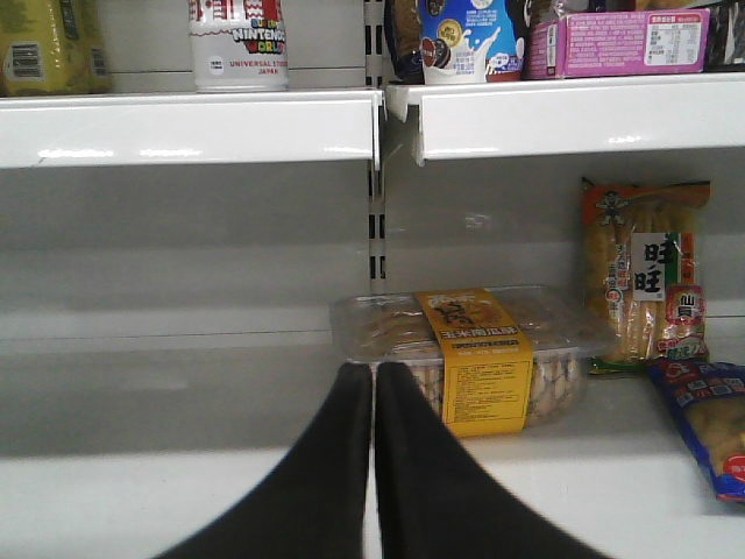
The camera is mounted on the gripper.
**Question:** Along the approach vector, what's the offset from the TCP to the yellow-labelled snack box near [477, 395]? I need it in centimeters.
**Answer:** 30 centimeters forward.

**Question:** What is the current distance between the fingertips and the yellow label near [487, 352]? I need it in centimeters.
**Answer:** About 35 centimeters straight-line.

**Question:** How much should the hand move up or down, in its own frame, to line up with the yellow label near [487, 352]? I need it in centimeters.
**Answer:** It's 16 centimeters down in the gripper's frame.

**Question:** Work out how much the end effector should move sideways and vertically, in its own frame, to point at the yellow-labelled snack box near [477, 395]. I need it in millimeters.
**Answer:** Shift 87 millimeters right and 200 millimeters down.

